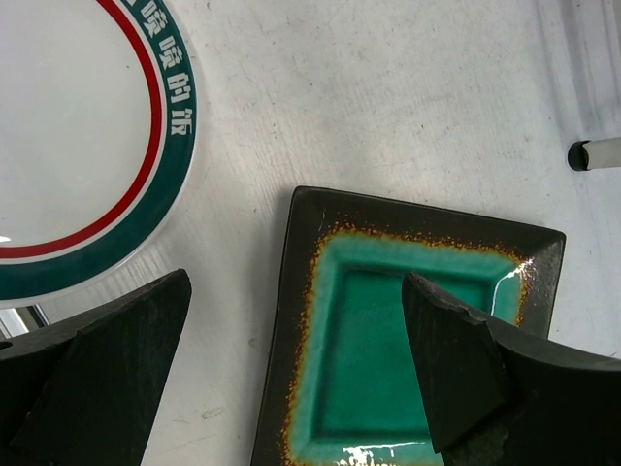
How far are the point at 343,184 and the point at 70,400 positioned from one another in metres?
0.200

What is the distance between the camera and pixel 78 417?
0.079 m

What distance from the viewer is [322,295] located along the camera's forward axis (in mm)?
240

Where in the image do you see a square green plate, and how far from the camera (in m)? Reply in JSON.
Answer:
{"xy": [374, 345], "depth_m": 0.257}

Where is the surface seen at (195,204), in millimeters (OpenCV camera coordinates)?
(-70, -21, 229)

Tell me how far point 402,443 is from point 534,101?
0.268 meters

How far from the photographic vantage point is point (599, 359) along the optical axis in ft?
0.233

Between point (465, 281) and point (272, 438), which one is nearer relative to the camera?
point (272, 438)

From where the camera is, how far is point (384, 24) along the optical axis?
24.6 centimetres

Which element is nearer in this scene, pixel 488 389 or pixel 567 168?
pixel 488 389

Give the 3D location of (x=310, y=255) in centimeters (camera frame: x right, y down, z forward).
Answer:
(0.0, 1.0, 23.1)

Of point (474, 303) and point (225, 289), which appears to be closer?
point (225, 289)

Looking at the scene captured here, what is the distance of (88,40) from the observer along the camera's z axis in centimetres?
19.9

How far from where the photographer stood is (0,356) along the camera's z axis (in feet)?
0.226

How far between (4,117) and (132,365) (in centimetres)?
17.4

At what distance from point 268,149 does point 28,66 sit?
131mm

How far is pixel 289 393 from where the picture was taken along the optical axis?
236mm

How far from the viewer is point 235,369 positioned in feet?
0.806
